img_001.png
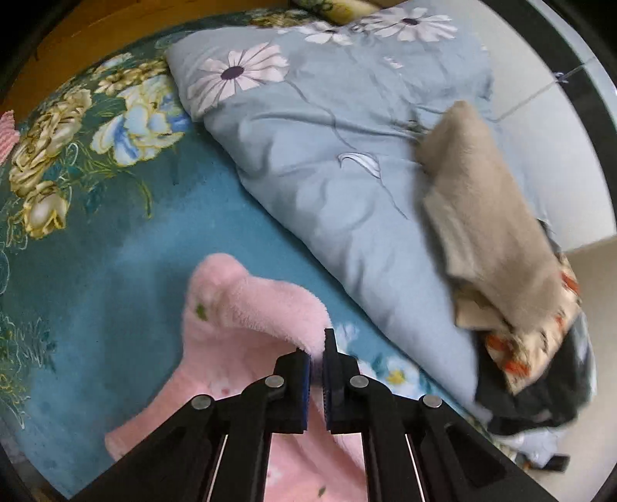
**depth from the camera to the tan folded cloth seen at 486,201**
0.242 m.

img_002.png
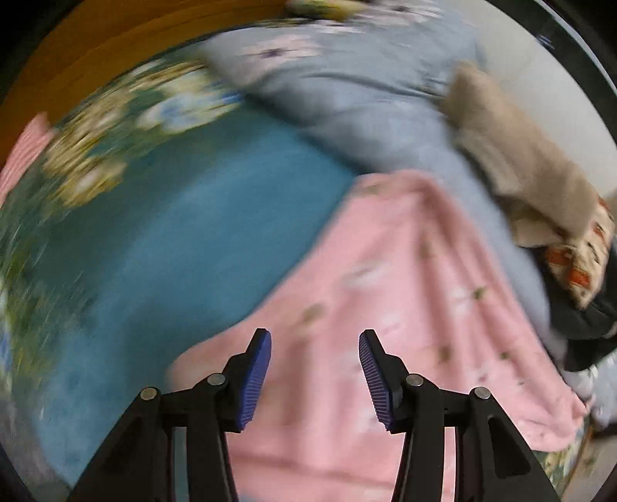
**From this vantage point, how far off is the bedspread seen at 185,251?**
0.198 m.

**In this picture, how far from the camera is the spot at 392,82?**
0.282 m.

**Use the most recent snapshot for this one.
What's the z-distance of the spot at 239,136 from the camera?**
0.257 m.

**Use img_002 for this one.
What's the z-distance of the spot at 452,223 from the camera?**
0.215 m.

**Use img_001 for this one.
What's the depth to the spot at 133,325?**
0.183 m.

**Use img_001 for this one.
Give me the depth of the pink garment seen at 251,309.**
0.110 m.

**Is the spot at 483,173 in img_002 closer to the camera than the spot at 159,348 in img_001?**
No.

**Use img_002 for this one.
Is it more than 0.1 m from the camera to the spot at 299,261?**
Yes.

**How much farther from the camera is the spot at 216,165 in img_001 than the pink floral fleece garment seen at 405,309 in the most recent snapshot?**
0.066 m.

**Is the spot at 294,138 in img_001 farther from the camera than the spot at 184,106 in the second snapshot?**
No.

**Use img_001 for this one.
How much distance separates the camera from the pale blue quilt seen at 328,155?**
0.239 m.

